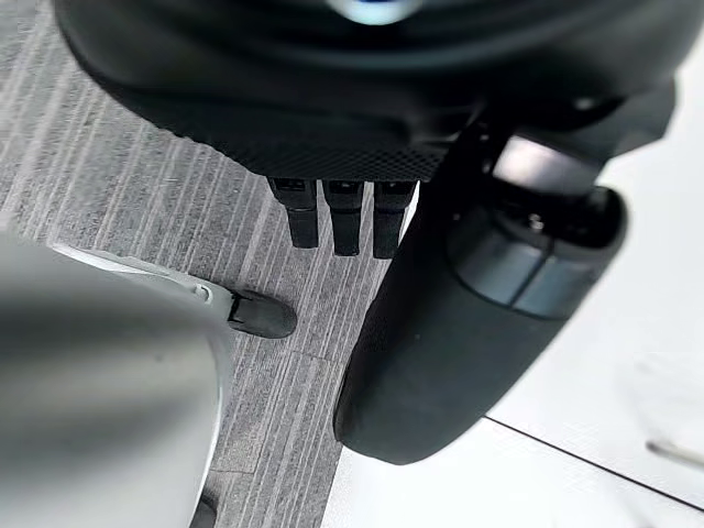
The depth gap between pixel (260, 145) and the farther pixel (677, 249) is 7.7 in.
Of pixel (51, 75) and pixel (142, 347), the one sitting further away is pixel (51, 75).
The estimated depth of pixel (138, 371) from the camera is 5.1 in.
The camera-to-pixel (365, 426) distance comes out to 2.9 in.
